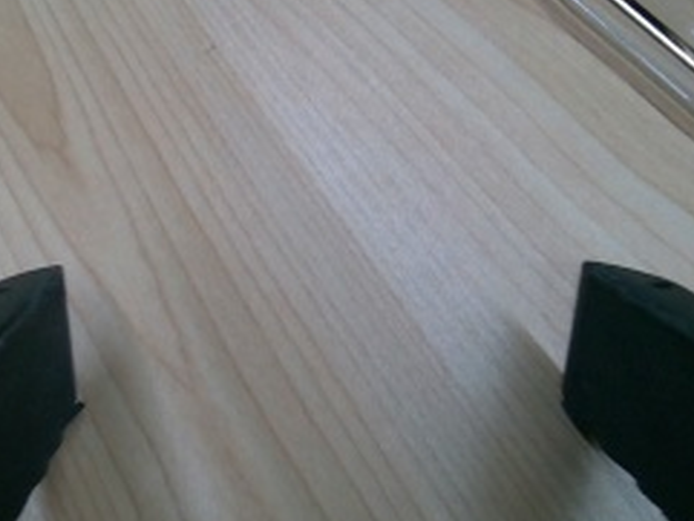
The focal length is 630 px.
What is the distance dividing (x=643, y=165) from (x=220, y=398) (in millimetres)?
93

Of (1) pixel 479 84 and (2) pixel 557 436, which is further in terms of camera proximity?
(1) pixel 479 84

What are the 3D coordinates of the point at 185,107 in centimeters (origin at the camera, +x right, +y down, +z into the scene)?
(-3.3, -3.1, 12.4)

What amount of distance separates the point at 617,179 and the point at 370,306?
2.20 inches

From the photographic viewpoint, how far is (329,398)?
103mm

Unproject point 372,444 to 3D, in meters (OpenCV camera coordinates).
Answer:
(0.004, 0.029, 0.101)

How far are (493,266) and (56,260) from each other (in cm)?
7.9

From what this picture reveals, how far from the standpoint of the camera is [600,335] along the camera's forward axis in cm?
8.5

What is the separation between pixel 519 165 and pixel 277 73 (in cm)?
5.2

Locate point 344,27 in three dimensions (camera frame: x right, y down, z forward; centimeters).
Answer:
(-0.1, -5.1, 13.7)

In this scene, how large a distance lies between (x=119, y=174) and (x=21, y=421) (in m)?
0.060

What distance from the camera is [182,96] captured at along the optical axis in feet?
0.410

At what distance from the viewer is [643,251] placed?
12.1cm

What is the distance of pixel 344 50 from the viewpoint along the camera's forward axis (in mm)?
134

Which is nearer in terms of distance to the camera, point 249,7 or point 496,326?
point 496,326

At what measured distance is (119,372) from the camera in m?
0.100

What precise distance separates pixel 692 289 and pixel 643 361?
0.050 meters

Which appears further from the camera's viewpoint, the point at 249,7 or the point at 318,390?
the point at 249,7

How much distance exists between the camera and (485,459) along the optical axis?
0.335 feet

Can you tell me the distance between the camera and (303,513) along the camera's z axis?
0.095 metres

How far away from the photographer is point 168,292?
0.352 ft
